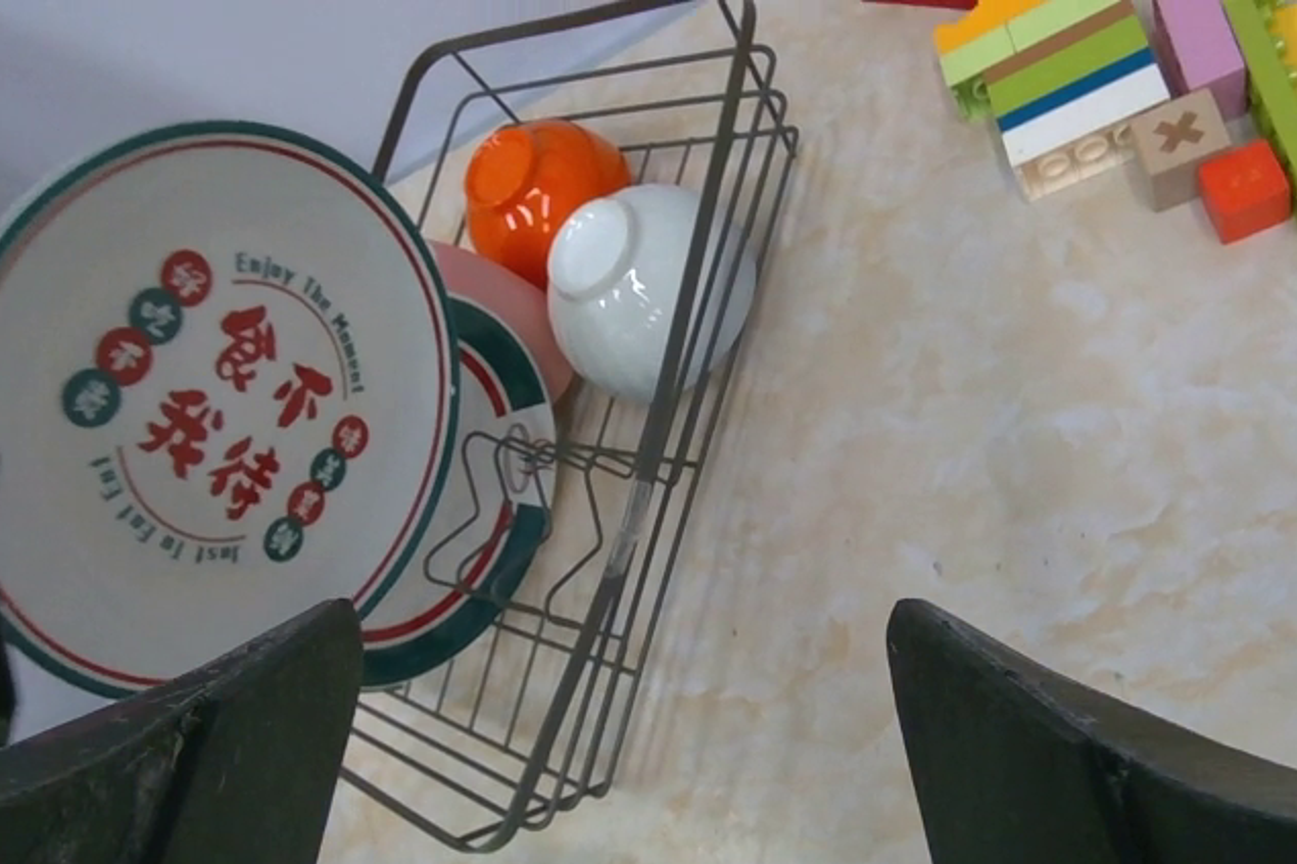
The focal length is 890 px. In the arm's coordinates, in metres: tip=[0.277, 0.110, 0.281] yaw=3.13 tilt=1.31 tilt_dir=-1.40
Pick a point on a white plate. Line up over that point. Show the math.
White plate: at (434, 613)
Spot straight below the gripper: (1012, 756)
Gap right in the picture ~ -0.254 m
Gap up in the picture ~ 0.077 m
Picture right, in the arm's axes = (cos(yaw), sin(yaw)) = (cos(3.13), sin(3.13)) = (-1.000, 0.012)
Picture up, in the arm's axes = (-sin(yaw), cos(yaw)) = (-0.012, -1.000)
Move = gap right * picture right + gap up * picture up = -0.254 * (-1.000, 0.012) + 0.077 * (-0.012, -1.000) = (0.253, -0.080) m
New position = tip + move = (0.277, 0.110) + (0.253, -0.080) = (0.530, 0.030) m
Length of the move = sqrt(0.253**2 + (-0.080)**2) = 0.265 m
Already lined up (within 0.02 m)? 0.265 >= 0.02, so no
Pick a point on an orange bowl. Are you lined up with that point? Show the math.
Orange bowl: at (542, 168)
Spot straight below the gripper: (1012, 756)
Gap right in the picture ~ -0.187 m
Gap up in the picture ~ 0.324 m
Picture right, in the arm's axes = (cos(yaw), sin(yaw)) = (cos(3.13), sin(3.13)) = (-1.000, 0.012)
Picture up, in the arm's axes = (-sin(yaw), cos(yaw)) = (-0.012, -1.000)
Move = gap right * picture right + gap up * picture up = -0.187 * (-1.000, 0.012) + 0.324 * (-0.012, -1.000) = (0.183, -0.326) m
New position = tip + move = (0.277, 0.110) + (0.183, -0.326) = (0.460, -0.216) m
Length of the move = sqrt(0.183**2 + (-0.326)**2) = 0.374 m
Lined up (within 0.02 m)? 0.374 >= 0.02, so no
